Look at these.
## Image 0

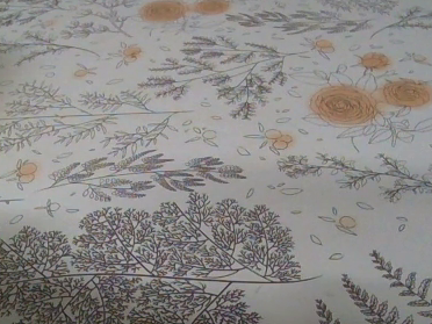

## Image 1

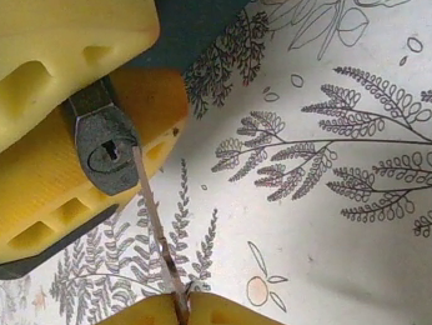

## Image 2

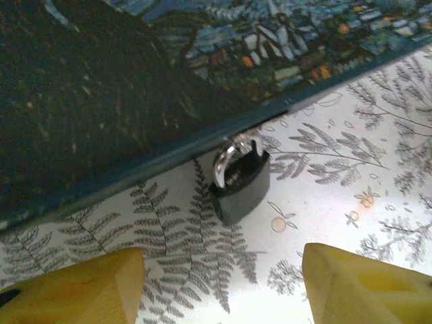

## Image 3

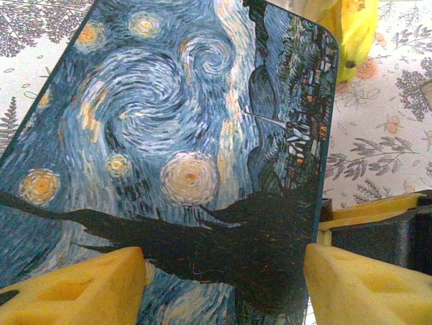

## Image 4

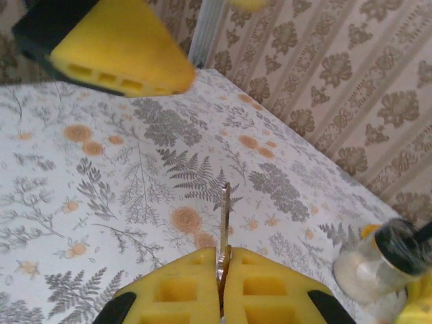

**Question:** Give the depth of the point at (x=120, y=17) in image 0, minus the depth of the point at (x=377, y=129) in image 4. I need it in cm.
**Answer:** -13.8 cm

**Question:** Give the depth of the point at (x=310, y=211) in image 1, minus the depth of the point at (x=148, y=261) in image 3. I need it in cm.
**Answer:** 3.0 cm

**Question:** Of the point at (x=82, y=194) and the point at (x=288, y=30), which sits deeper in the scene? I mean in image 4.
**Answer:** the point at (x=288, y=30)

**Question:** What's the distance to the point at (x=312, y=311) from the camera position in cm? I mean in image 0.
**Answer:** approximately 18.9 cm

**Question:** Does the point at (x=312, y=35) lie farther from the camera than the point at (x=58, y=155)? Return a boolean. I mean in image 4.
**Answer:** true

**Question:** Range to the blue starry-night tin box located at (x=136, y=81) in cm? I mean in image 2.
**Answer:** approximately 5.9 cm

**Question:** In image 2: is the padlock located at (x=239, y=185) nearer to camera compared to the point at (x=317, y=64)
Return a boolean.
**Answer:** false

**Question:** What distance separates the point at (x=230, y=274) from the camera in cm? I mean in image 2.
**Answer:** approximately 13.3 cm

